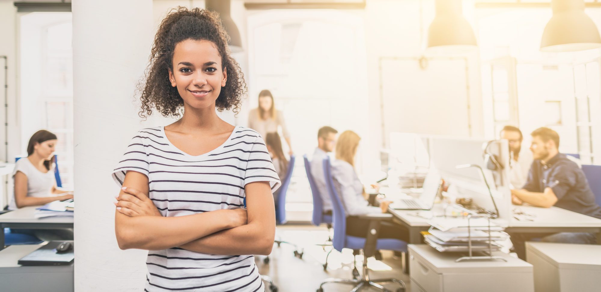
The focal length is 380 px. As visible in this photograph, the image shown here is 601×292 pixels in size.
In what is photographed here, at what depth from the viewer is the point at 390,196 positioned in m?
3.69

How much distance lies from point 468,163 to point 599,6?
4.34 m

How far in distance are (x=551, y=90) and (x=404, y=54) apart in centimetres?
209

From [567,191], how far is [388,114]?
8.73ft

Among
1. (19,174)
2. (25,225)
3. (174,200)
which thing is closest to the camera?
(174,200)

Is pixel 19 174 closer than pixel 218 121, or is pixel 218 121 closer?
pixel 218 121

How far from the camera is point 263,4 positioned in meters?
5.47

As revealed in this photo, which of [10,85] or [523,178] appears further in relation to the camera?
[10,85]

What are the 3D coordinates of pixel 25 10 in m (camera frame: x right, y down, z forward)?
(-3.82, -1.89, 5.34)

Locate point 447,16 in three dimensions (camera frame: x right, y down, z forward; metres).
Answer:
(1.26, -1.11, 3.30)

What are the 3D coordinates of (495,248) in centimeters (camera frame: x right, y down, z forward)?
(114, 60, 226)

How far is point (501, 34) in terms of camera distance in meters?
5.57

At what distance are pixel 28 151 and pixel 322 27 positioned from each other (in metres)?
4.01

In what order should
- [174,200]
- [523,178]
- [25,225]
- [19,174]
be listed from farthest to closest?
1. [523,178]
2. [19,174]
3. [25,225]
4. [174,200]

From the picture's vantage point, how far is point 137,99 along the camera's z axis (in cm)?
163

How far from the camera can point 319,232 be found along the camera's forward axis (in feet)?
16.8

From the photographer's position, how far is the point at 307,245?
4.48 metres

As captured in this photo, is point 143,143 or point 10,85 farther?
point 10,85

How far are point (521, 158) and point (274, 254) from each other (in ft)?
10.5

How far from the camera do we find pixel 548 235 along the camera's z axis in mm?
3006

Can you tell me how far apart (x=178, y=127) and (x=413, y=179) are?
3210mm

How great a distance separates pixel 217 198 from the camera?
935 mm

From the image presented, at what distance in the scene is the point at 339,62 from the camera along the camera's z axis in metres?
5.74
